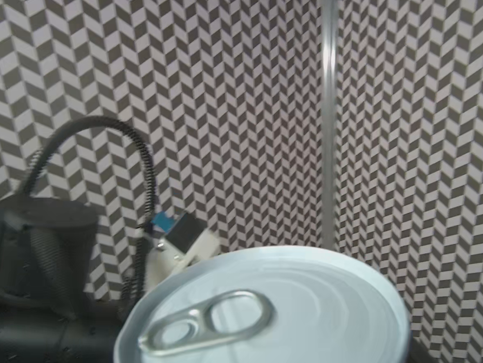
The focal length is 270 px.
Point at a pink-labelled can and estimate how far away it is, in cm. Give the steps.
Pixel: (270, 335)
Edge pixels: (120, 334), (409, 334)
Size in the image = 409 - 120 = 289 px
Real size ≈ 9.4 cm
Distance = focal length · real size / size in the image = 270 · 9.4 / 289 = 8.8 cm
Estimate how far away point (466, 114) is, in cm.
52.8
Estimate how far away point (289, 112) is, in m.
0.73
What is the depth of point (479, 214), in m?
0.54
